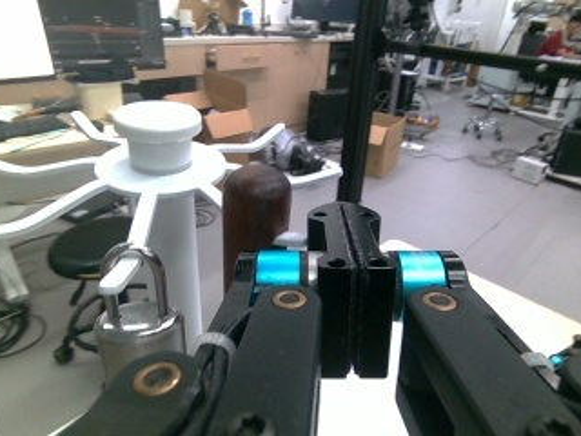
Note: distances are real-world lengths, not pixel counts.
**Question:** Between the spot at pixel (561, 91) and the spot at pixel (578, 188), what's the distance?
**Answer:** About 2461 mm.

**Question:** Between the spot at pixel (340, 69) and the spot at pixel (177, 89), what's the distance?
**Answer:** About 1633 mm.

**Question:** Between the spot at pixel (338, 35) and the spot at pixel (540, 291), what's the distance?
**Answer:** About 2802 mm.

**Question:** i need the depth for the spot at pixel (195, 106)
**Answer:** About 2567 mm.

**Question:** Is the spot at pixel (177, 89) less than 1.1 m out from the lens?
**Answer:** No.

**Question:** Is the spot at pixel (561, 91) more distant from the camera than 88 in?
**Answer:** Yes.

